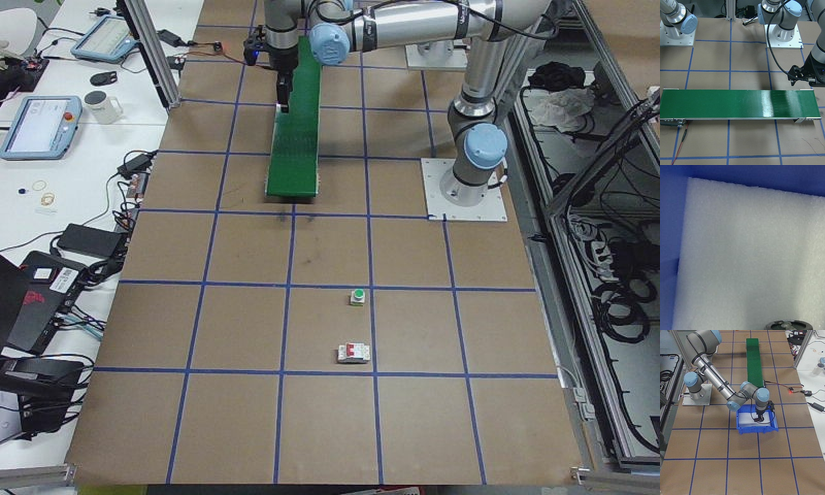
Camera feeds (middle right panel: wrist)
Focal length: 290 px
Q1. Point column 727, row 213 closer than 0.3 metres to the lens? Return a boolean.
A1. true

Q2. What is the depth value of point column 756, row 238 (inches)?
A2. 8.2 inches

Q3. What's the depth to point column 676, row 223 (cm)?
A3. 19.8 centimetres

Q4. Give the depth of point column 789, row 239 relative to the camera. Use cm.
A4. 20.7 centimetres

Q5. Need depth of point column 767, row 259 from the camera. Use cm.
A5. 20.9 centimetres

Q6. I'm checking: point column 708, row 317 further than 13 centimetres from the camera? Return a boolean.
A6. true

